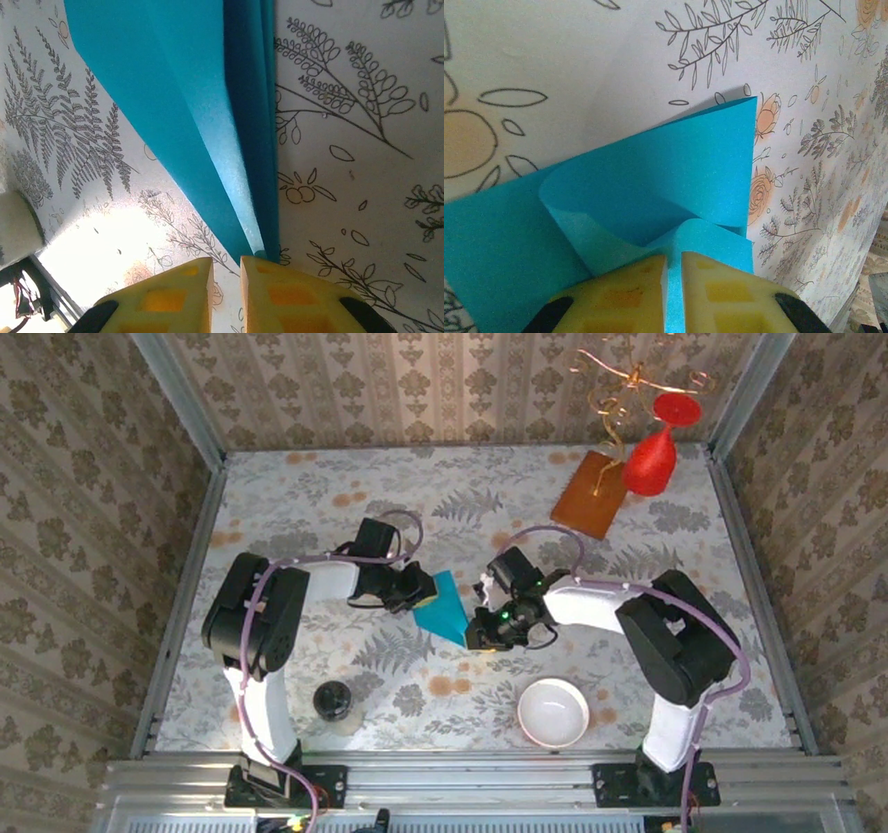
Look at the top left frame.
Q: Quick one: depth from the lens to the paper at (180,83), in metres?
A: 0.088 m
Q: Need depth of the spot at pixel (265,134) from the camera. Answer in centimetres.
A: 7.7 cm
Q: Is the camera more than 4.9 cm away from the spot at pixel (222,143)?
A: Yes
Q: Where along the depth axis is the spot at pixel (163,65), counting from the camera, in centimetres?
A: 9.1 cm
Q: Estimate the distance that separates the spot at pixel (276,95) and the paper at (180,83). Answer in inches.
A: 1.3 in
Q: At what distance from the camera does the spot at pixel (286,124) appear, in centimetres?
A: 7.5 cm
